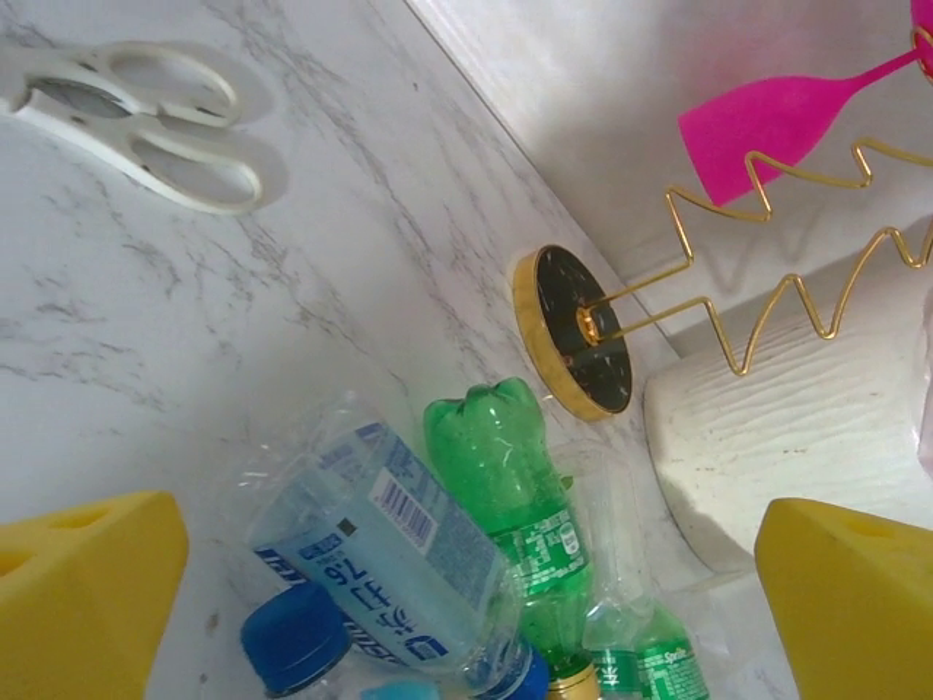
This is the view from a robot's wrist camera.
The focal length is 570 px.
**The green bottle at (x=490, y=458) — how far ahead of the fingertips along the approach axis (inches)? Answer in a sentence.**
The axial distance from the jaws to the green bottle at (x=490, y=458) is 5.7 inches.

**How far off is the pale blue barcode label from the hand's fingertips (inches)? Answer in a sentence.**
The gap from the gripper tips to the pale blue barcode label is around 4.4 inches.

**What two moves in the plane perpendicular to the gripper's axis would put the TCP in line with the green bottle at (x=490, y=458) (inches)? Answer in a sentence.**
To center the green bottle at (x=490, y=458) on the tool axis, the gripper moves 0.4 inches to the right and 4.3 inches down.

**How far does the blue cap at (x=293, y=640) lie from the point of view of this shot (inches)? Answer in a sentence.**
The photo places the blue cap at (x=293, y=640) at a depth of 6.9 inches.

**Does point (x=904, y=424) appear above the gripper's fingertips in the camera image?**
Yes.

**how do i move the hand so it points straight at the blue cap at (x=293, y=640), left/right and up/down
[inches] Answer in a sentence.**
The alignment correction needed for the blue cap at (x=293, y=640) in the gripper's frame is 2.2 inches to the left and 3.7 inches down.

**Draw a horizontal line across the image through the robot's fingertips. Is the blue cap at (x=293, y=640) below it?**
Yes.

